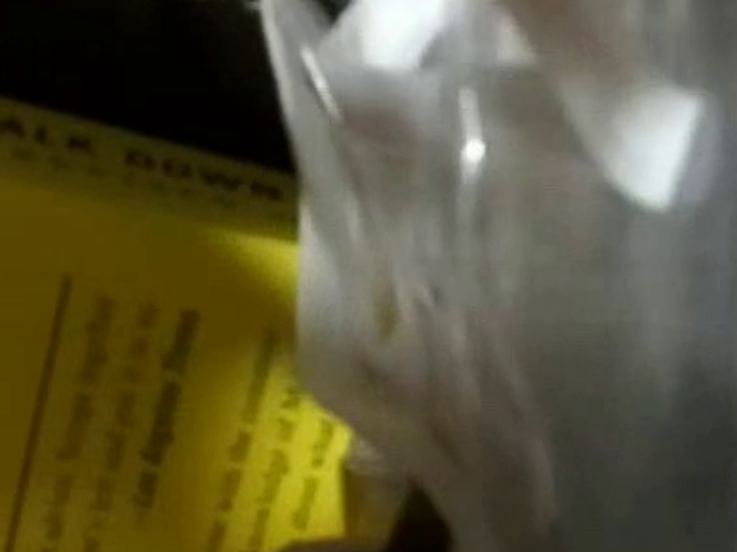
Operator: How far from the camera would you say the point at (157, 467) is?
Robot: About 18.2 cm.
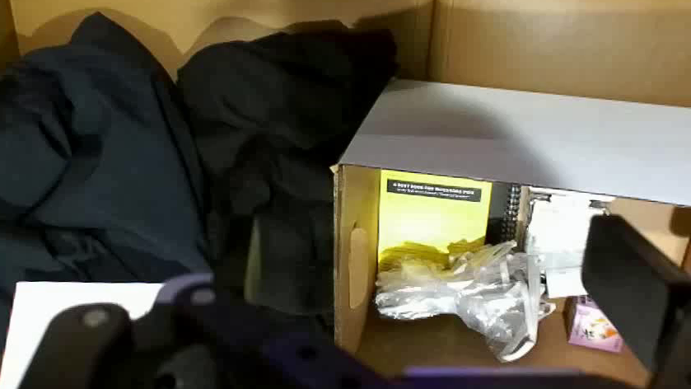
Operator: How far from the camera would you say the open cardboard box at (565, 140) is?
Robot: About 62.2 cm.
